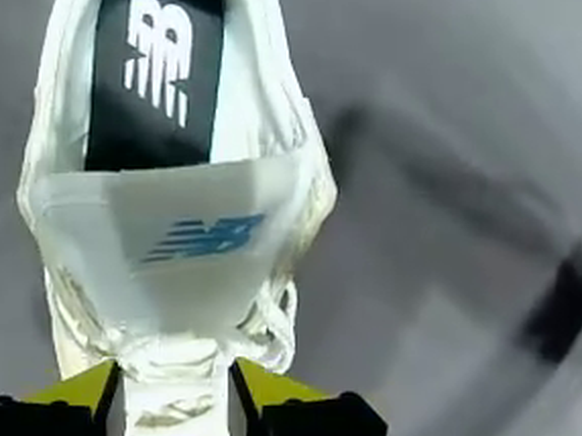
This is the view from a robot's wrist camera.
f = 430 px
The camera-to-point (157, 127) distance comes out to 18.0 cm.
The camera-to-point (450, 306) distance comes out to 29.5 cm.
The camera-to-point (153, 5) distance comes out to 16.8 cm.
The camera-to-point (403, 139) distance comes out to 26.6 cm.
